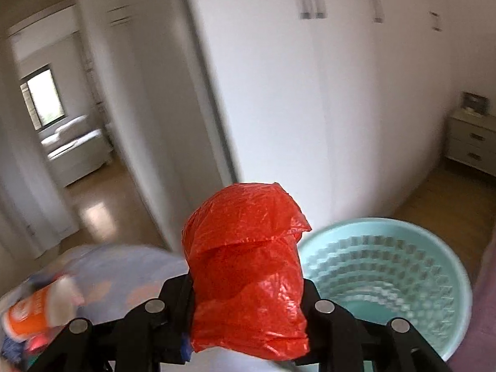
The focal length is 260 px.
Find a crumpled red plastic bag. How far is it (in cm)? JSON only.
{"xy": [247, 272], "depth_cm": 7.9}
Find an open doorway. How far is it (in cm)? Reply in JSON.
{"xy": [45, 114], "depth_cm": 373.5}
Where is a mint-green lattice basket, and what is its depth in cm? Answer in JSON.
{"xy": [383, 280], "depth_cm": 40.2}
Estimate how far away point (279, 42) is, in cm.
55.3
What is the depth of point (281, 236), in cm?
8.9
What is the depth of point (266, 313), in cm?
7.0
